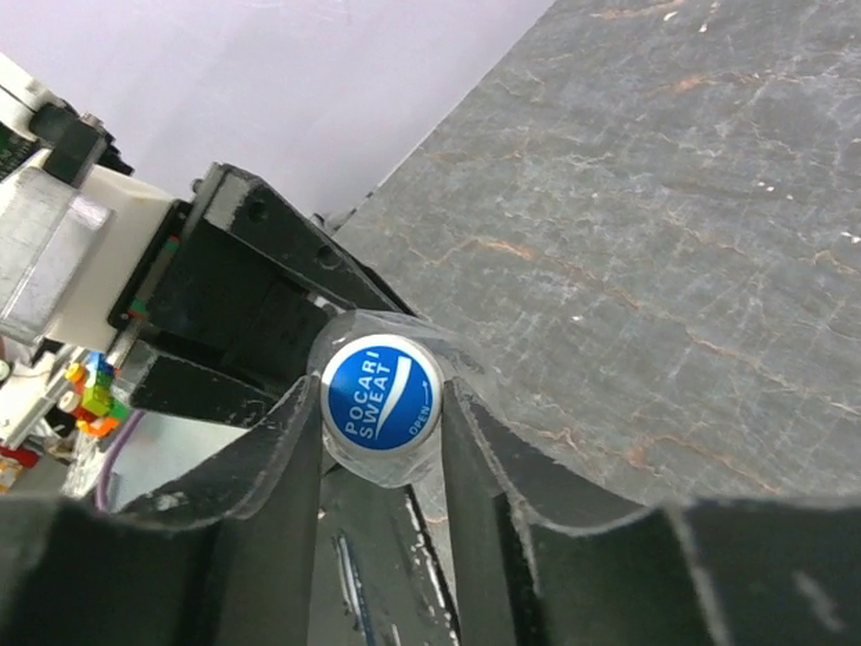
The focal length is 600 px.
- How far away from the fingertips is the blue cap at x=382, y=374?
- Roughly 0.014m.
